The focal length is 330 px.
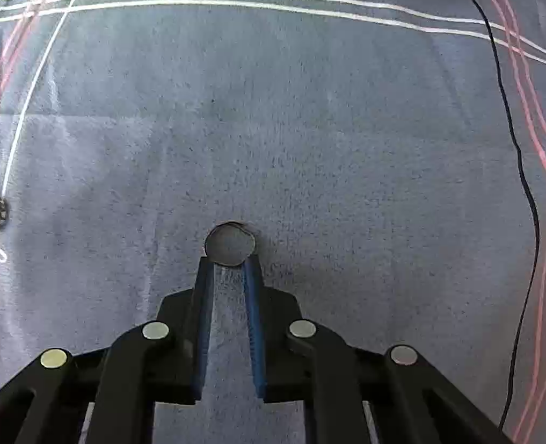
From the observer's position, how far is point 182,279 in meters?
0.135

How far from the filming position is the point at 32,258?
131mm

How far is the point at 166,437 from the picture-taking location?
0.400 feet

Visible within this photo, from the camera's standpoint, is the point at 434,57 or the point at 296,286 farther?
the point at 434,57

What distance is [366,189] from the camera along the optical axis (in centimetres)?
14.5

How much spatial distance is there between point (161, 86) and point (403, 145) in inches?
4.89

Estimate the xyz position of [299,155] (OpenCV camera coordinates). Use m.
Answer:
(0.012, -0.030, 0.146)

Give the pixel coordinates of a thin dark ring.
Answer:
(230, 244)

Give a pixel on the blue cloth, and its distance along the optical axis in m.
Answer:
(340, 155), 0.147 m

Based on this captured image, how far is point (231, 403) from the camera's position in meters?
0.127

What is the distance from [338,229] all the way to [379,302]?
37 millimetres

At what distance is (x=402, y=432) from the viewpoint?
0.054 m

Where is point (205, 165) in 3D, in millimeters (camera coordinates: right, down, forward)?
(-30, -25, 143)

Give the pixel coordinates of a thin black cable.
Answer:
(519,156)

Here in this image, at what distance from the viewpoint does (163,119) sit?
0.480ft

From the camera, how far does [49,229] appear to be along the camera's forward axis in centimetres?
13.4

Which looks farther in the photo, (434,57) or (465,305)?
(434,57)

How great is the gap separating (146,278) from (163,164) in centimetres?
5.2
